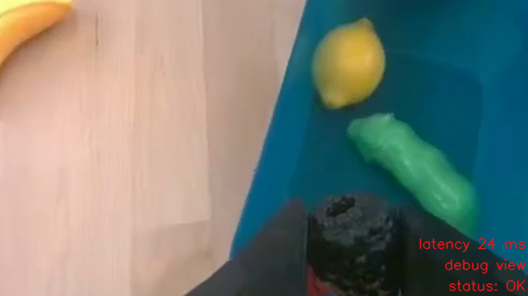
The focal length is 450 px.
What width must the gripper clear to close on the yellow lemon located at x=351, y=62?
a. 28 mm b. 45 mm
b.
